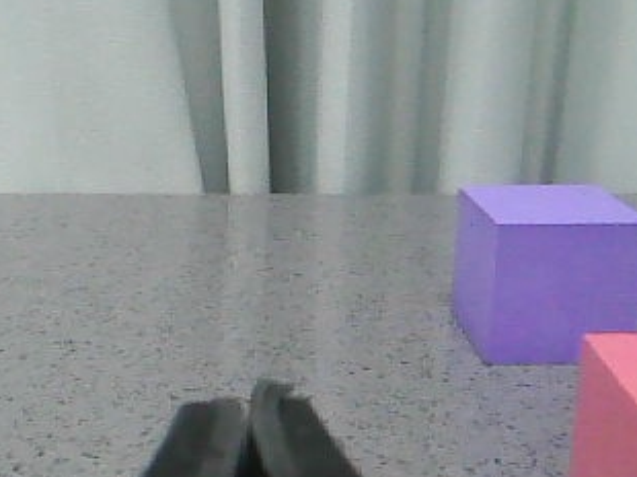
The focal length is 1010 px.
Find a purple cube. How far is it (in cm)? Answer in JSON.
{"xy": [549, 255], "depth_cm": 39.7}
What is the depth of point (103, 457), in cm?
34.0
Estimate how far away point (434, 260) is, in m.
0.54
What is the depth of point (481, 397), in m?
0.38
